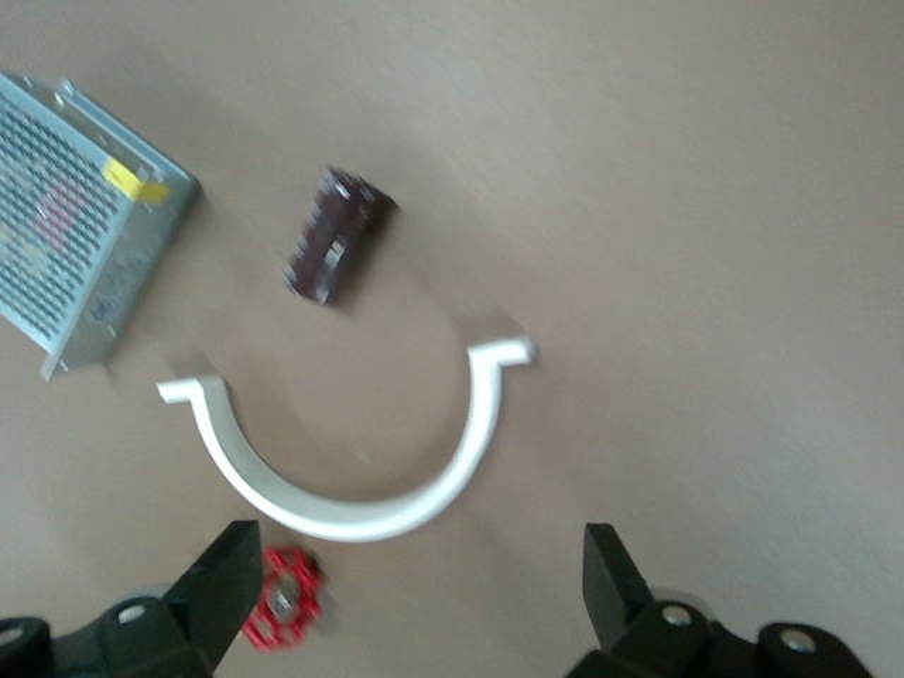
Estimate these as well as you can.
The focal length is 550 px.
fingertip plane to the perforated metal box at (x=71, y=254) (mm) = 121
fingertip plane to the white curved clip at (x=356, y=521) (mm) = 124
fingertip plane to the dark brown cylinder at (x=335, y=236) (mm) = 103
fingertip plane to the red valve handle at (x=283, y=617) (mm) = 115
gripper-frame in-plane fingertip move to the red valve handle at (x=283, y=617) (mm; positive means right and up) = [-82, -93]
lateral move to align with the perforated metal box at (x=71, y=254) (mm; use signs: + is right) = -186
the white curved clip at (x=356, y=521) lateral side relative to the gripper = left
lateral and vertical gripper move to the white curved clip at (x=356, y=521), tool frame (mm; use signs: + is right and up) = [-43, -43]
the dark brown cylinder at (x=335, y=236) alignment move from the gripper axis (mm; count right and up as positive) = [-47, 105]
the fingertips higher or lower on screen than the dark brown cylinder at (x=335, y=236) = lower
